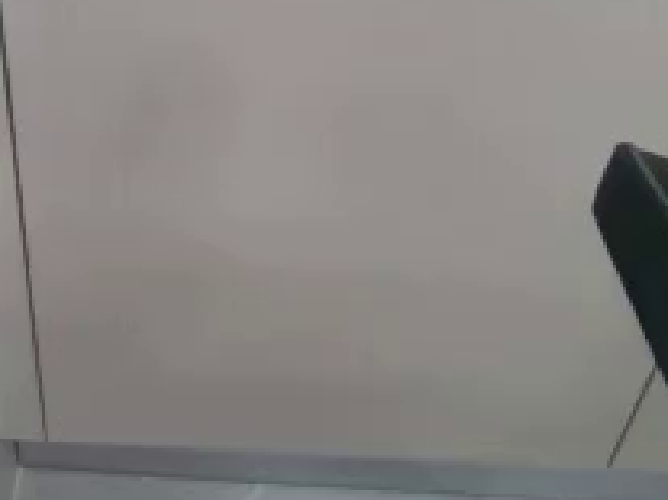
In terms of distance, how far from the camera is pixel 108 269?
0.616 meters

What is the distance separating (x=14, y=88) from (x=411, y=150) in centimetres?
21.0

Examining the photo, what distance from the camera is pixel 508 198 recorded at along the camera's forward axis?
1.976 feet

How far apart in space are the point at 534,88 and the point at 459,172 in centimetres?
6.2

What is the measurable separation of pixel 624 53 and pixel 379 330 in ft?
0.745

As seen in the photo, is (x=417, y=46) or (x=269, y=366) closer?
(x=417, y=46)

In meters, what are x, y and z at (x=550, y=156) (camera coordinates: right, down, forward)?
(0.109, -0.049, 0.582)

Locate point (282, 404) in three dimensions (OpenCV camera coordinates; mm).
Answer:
(-38, 106, 726)

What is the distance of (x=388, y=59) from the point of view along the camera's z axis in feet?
1.732

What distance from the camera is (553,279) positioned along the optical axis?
2.129ft

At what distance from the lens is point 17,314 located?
0.638 m

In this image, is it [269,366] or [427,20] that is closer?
[427,20]

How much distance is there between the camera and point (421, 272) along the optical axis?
25.19 inches

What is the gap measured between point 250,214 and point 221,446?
232 mm

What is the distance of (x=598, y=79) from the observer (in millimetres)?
549

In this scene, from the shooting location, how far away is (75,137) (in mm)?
541

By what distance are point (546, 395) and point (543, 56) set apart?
0.892ft

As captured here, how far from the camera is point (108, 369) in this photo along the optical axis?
27.09 inches

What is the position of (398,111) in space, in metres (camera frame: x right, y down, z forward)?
(0.030, -0.071, 0.551)

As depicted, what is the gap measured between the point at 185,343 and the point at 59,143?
181mm
